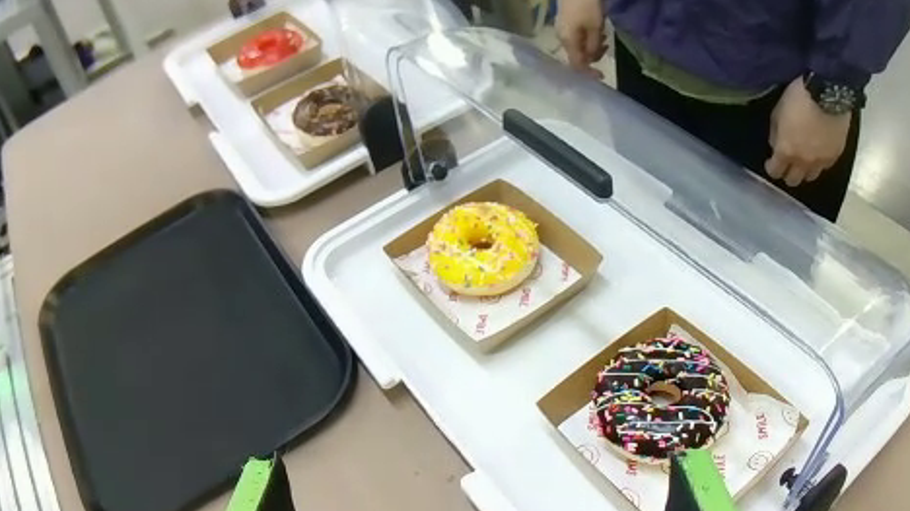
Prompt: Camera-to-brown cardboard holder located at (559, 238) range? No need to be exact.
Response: about 59cm

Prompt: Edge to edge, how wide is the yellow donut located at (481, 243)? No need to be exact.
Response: about 9cm

